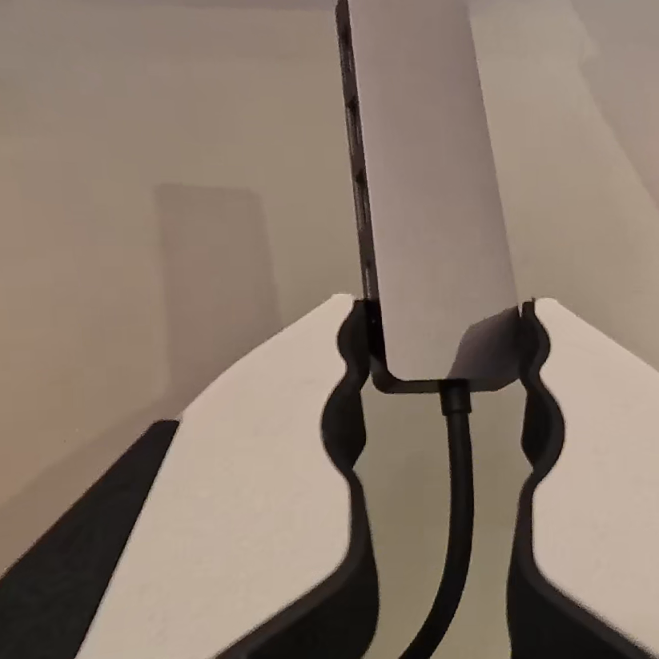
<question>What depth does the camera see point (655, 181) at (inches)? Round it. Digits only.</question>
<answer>12</answer>
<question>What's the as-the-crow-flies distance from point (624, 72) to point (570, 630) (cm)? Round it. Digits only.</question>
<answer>36</answer>
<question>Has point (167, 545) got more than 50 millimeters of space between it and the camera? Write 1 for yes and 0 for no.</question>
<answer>1</answer>
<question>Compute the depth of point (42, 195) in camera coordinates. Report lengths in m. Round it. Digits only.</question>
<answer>0.24</answer>
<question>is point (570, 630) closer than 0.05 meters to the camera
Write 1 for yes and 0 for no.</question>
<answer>0</answer>
